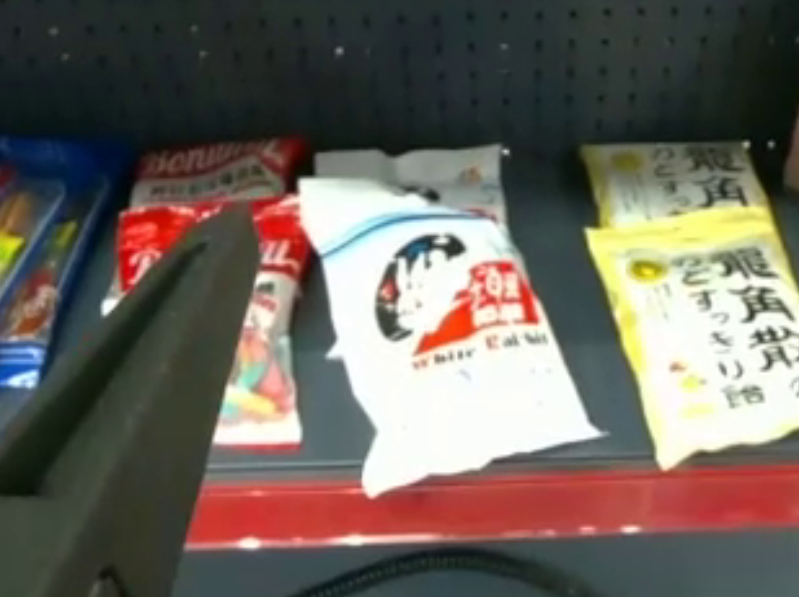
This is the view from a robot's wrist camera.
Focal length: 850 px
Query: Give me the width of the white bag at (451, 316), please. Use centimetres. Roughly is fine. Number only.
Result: 12
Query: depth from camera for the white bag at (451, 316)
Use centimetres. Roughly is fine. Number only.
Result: 48
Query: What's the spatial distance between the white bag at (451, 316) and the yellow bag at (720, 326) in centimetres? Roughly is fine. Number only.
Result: 16
